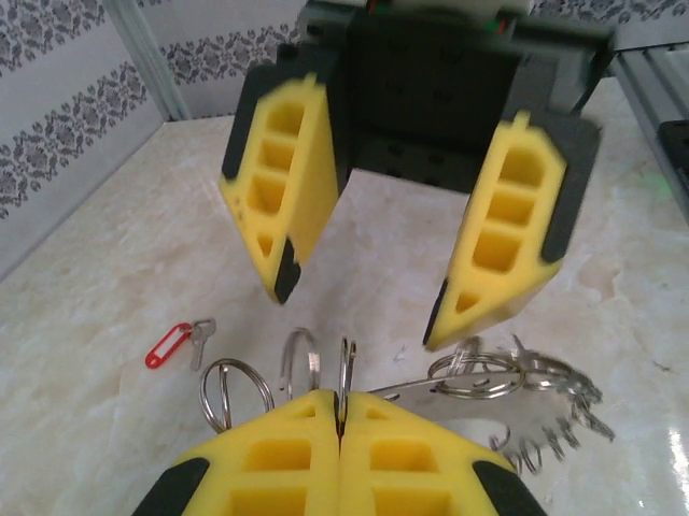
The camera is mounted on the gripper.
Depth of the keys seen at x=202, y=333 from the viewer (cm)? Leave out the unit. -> 37.1
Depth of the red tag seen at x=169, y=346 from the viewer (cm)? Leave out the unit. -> 36.7
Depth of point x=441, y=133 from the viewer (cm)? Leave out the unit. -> 15.2
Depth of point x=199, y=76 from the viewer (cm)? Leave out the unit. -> 76.8
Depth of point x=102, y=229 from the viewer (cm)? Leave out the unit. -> 53.9
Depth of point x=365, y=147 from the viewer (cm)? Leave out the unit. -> 16.9
